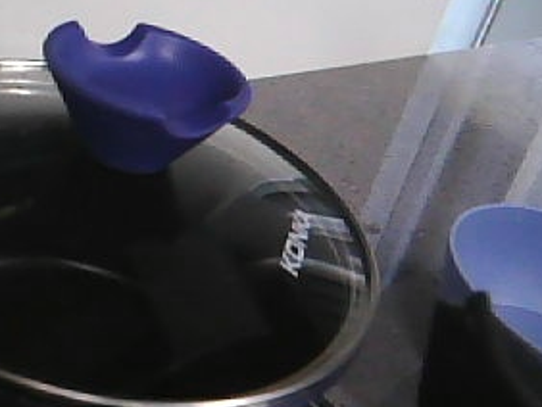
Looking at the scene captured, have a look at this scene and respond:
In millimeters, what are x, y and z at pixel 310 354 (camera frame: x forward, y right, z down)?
(274, 11, 42)

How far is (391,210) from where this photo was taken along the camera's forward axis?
640 mm

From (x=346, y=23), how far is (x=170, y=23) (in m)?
0.202

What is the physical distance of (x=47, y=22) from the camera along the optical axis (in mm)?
570

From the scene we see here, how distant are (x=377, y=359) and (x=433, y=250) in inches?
5.06

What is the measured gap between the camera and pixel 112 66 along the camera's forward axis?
280 millimetres

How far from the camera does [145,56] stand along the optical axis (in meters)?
0.290

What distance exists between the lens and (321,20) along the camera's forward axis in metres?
0.767

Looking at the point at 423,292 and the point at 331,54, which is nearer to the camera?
the point at 423,292

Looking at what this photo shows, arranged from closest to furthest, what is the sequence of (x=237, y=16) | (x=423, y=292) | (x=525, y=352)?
(x=525, y=352), (x=423, y=292), (x=237, y=16)

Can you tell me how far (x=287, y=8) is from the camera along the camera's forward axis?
72.7 cm

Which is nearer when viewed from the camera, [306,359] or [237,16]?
[306,359]

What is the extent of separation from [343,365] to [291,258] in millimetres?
56

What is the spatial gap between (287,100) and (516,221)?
0.766ft

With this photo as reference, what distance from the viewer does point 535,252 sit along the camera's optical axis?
552mm

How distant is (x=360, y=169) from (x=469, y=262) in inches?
5.96

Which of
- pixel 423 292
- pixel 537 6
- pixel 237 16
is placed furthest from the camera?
pixel 537 6

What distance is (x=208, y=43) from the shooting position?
68.8 centimetres

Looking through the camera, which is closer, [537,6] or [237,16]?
[237,16]

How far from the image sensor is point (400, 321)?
53.8 cm

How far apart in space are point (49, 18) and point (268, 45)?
217mm

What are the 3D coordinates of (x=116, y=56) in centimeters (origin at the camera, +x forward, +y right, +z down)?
(28.3, -4.7, -4.5)

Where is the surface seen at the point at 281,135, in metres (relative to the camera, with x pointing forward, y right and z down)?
(0.677, 0.008, -0.049)
